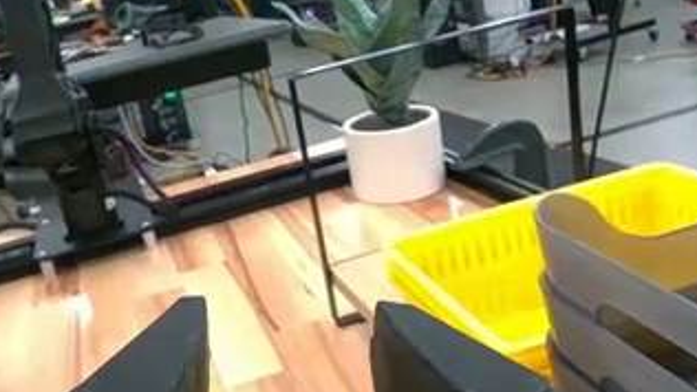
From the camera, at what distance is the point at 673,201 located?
1.373 ft

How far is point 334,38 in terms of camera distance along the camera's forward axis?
0.662 m

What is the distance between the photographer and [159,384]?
0.073 metres

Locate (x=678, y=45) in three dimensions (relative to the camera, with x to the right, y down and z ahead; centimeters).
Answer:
(184.0, -85.7, 439.3)

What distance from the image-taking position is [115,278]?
646 millimetres

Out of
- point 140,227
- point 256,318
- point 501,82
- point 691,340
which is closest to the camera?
point 691,340

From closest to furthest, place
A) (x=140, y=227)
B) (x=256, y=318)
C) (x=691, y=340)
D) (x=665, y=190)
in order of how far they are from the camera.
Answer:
(x=691, y=340) → (x=665, y=190) → (x=256, y=318) → (x=140, y=227)

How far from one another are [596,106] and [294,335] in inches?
131.90

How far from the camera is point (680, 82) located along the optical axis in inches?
147.04

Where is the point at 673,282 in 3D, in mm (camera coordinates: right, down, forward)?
(104, 29, 252)

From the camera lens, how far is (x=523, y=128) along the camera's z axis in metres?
0.731

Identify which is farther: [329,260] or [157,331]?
[329,260]

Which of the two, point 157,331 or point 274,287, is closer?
point 157,331

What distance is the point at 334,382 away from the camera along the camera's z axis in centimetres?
44.4

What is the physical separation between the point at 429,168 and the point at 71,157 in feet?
1.137

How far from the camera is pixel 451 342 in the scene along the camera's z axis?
0.301ft

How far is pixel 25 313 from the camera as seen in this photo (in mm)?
605

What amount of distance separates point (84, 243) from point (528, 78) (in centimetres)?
351.3

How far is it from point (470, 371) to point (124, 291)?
58.1 cm

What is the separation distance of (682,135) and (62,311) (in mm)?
2920

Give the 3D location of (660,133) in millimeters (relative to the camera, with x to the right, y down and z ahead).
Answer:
(1239, -253, 3120)

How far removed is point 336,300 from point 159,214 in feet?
0.914
